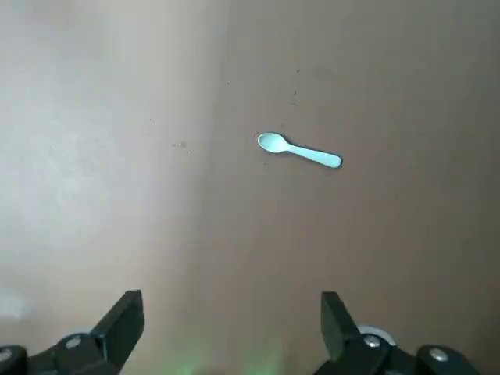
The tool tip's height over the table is 416 millimeters.
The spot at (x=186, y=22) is 0 millimeters above the table.
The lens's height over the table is 554 millimeters.
